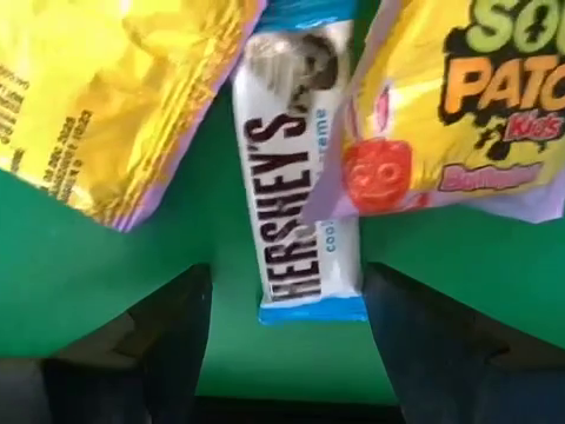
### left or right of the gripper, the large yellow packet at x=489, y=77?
Right.

